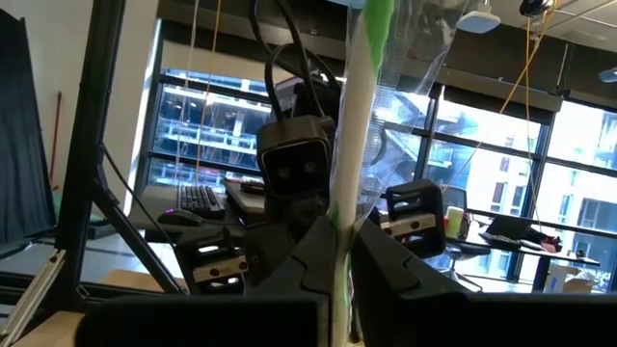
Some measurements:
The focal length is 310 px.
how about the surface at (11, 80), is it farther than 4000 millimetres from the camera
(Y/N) N.
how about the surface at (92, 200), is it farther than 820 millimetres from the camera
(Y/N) N.
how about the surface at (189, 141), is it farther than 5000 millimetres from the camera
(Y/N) N.
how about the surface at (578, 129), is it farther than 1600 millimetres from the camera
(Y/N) Y.
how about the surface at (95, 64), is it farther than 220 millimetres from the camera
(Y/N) Y.
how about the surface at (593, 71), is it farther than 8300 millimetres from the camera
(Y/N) N.
